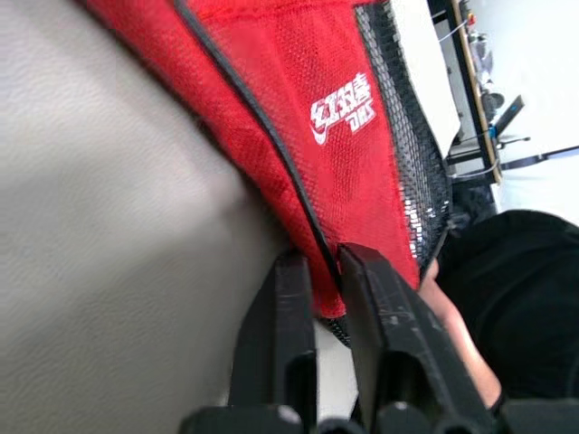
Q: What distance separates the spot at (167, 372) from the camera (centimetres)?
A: 7.6
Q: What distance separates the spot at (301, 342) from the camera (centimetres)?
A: 6.4
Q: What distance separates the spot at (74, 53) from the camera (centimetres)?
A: 6.7
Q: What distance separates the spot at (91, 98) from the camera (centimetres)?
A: 6.9
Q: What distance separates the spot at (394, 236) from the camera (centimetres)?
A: 14.5
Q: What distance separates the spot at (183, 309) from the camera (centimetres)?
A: 8.0
